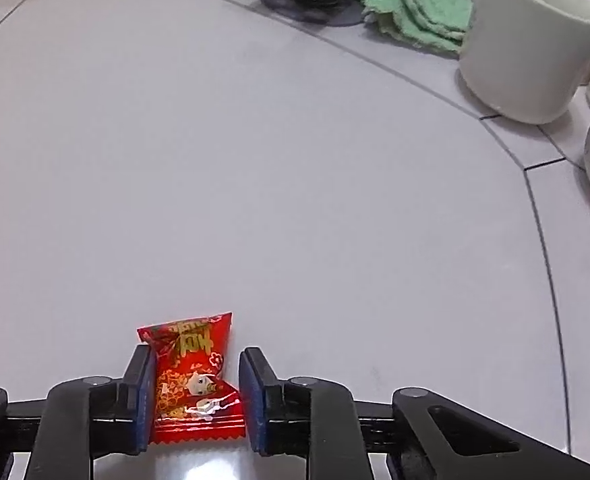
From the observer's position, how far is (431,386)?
182mm

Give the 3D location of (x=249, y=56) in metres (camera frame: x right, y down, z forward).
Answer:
(-0.026, -0.114, 0.300)

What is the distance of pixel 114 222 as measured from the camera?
0.681ft

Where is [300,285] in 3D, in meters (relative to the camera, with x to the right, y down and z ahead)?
(0.002, 0.018, 0.201)

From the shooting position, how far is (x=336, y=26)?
340 mm

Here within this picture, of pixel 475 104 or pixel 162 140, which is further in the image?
pixel 475 104

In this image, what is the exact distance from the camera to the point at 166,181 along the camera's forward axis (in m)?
0.226

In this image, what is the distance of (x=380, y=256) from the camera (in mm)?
217

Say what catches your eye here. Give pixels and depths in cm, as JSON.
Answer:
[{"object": "smaller red patterned candy", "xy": [195, 375], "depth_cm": 13.9}]

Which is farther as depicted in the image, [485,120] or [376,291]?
[485,120]

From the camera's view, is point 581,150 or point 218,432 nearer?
point 218,432

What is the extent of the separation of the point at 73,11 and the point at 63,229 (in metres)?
0.216

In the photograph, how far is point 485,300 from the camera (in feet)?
0.689

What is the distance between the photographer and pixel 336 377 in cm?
17.9

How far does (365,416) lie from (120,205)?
0.160 metres

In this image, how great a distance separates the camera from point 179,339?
0.144m

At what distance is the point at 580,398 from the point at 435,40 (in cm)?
25.0

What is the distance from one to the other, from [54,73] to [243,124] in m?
0.126
